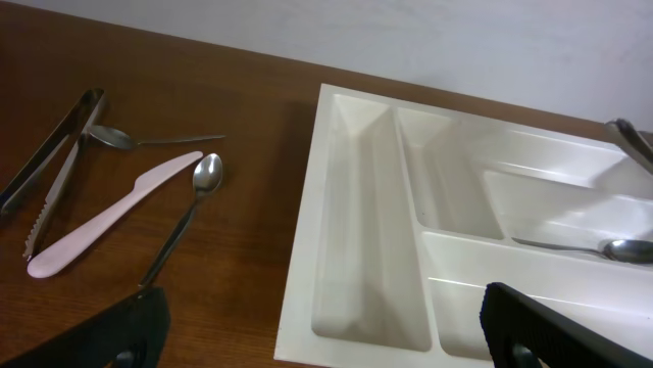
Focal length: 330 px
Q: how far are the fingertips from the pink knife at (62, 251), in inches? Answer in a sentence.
From the end effector fingertips to the pink knife at (62, 251) it is 9.3 in.

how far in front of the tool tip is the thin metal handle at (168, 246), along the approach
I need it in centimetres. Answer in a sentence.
Projected onto the approach axis, the distance from the fingertips to the thin metal handle at (168, 246) comes to 14.2 cm.

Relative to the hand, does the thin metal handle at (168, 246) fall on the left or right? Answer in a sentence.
Measured against the claw, the thin metal handle at (168, 246) lies left.

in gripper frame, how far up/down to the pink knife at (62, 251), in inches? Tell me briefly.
Move 2.9 in down.

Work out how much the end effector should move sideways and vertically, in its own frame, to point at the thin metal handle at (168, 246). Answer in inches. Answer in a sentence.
It's 4.9 in left and 3.4 in down in the gripper's frame.

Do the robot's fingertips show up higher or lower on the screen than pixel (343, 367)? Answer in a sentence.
The robot's fingertips are higher in the image.

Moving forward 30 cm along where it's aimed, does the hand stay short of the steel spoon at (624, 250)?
No.

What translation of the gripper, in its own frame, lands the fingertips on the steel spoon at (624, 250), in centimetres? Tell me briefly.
You'd move 31.5 cm right, 14.3 cm down and 21.1 cm forward.

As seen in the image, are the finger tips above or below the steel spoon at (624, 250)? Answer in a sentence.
The finger tips appear below the steel spoon at (624, 250) in the image.

